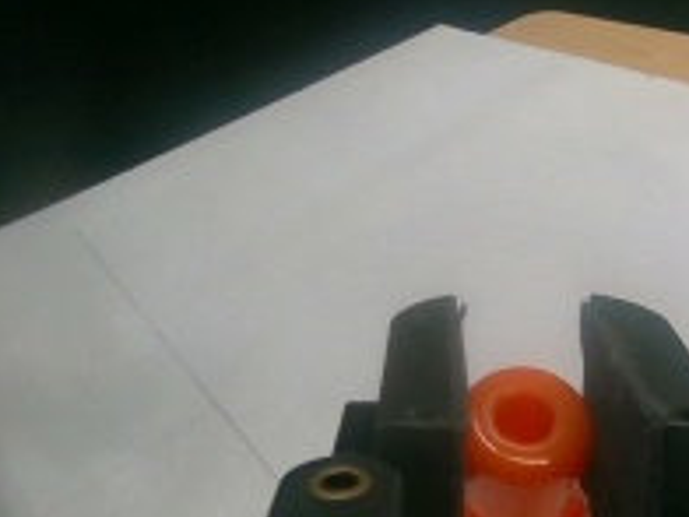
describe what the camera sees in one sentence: A dark two-jaw gripper has a shiny orange object with a round hollow top between its jaws, above a white sheet with a thin line on it.
Estimate depth: the small orange-red bottle at [525, 427]. 91 mm
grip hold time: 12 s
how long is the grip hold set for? 12 s
Is the distance from the camera to the point at [311, 409] greater than the distance to the point at [574, 124]? Answer yes or no. no
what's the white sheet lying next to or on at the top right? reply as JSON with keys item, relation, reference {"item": "white sheet", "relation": "next to", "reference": "tan wood-coloured surface"}
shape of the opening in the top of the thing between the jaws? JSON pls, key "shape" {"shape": "round"}
